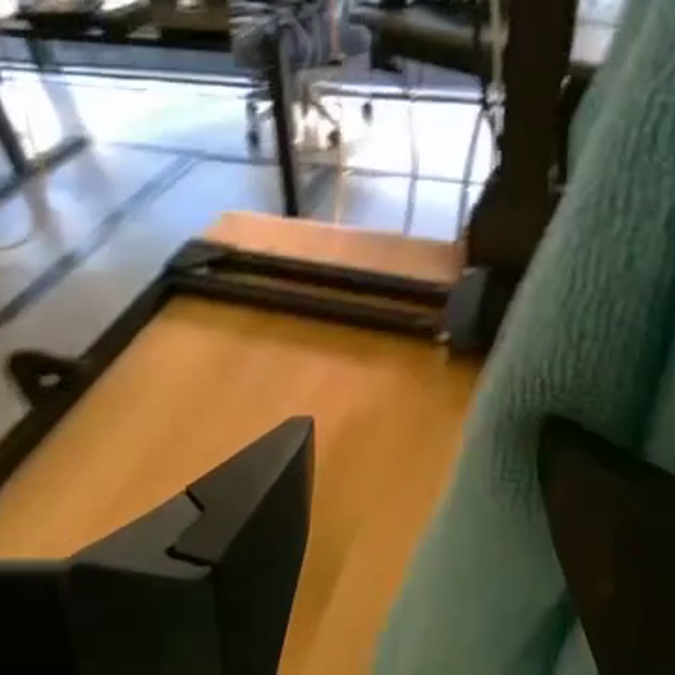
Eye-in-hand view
<question>The teal towel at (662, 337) — how much sideways and how much up or down to line up?</question>
<answer>34 millimetres to the right / 24 millimetres up.</answer>
